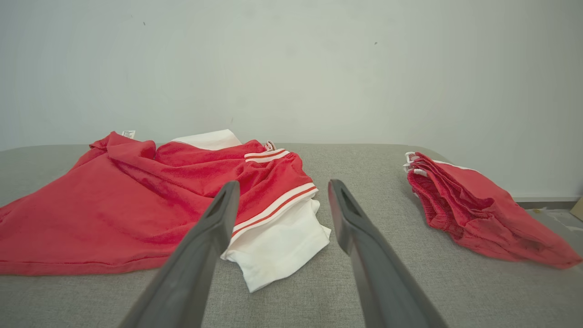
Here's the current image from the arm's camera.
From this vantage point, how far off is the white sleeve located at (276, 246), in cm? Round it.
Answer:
From the viewpoint of this photo, the white sleeve located at (276, 246) is 23 cm away.
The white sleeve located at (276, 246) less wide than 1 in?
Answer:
No.
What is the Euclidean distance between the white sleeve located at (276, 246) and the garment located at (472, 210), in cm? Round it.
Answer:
Measured in 3D, the distance from the white sleeve located at (276, 246) to the garment located at (472, 210) is 21 cm.
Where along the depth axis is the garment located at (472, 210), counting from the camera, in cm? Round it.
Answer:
From where the picture was taken, the garment located at (472, 210) is about 23 cm away.
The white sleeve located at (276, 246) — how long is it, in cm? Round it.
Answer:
Taking its longest dimension, the white sleeve located at (276, 246) measures about 9 cm.
